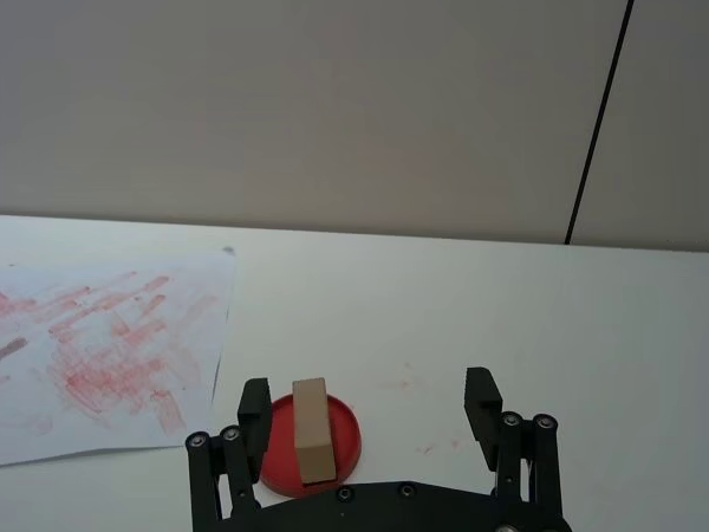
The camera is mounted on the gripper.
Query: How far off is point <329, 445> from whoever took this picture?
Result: 22.6 cm from the camera.
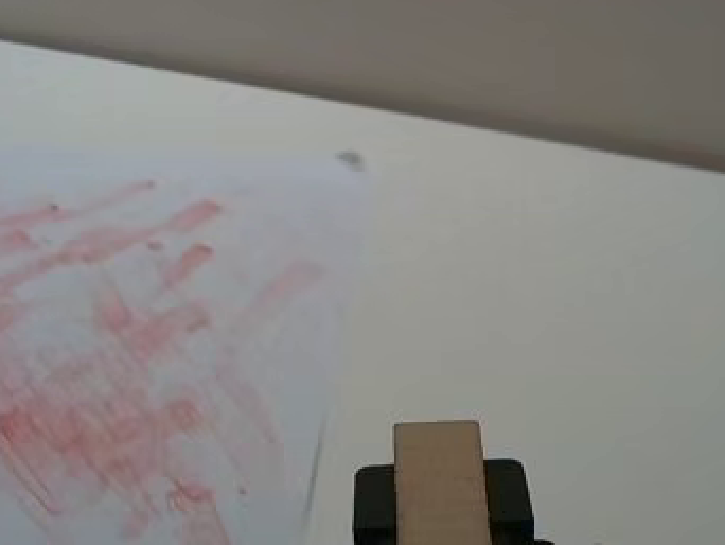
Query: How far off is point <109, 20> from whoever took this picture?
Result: 43.1 cm from the camera.
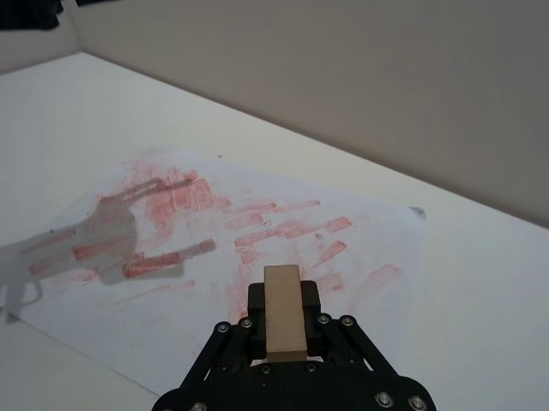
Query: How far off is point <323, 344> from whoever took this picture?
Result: 14.1 cm from the camera.
